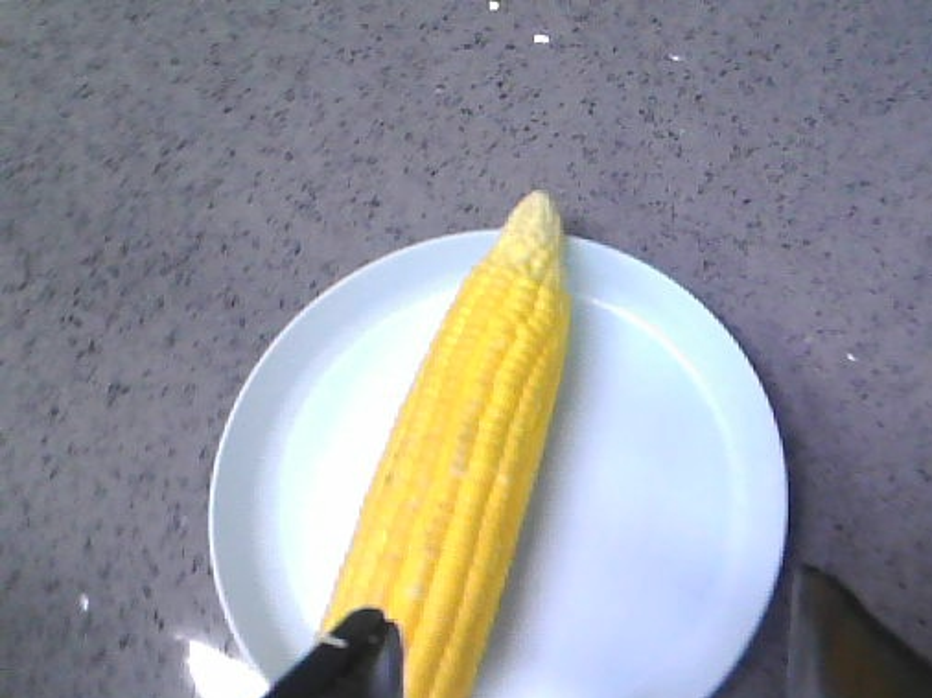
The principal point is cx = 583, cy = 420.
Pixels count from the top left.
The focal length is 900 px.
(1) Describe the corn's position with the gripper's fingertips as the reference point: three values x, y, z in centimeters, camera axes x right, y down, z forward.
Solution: -4.5, 0.5, 13.6
